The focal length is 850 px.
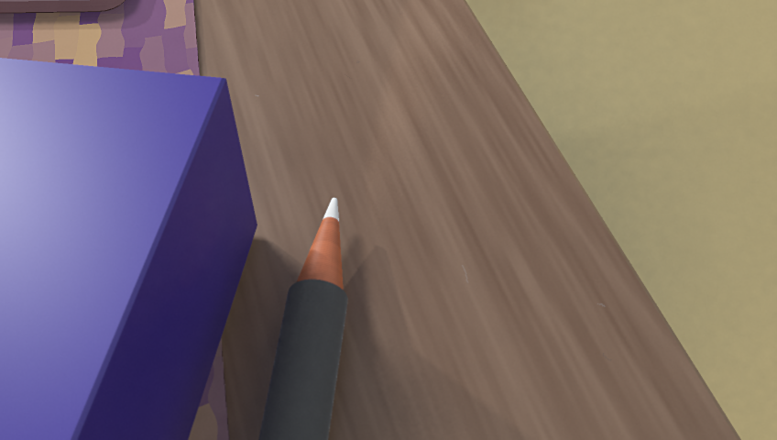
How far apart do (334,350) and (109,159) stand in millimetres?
73

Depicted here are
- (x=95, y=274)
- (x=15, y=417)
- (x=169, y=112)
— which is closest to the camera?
(x=15, y=417)

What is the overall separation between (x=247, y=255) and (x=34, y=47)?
5.19 inches

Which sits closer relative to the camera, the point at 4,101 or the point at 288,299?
the point at 4,101

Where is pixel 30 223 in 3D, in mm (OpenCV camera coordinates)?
(-77, 1, 182)

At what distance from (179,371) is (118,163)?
0.167 feet

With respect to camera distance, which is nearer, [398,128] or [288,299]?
[288,299]

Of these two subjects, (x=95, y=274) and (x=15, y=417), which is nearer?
(x=15, y=417)

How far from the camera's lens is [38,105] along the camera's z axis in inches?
8.12

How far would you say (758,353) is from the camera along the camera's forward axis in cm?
130.3

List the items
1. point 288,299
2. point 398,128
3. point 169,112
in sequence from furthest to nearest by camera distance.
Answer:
point 398,128
point 288,299
point 169,112

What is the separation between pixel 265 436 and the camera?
20.1 centimetres

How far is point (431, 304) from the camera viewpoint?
24.1 centimetres

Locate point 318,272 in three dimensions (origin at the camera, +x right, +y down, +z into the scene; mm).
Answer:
(-19, 14, 231)

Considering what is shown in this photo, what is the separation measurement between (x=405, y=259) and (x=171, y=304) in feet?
0.27

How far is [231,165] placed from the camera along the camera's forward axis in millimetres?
225

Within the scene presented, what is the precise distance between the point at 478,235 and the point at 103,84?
11.5 cm

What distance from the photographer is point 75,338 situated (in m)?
0.16

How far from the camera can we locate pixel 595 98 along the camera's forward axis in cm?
167.6

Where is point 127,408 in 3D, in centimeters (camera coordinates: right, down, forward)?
(-5.3, 3.8, 17.2)

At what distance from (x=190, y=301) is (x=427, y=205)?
89 millimetres

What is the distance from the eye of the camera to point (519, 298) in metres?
0.24

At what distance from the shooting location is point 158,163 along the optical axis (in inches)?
7.61
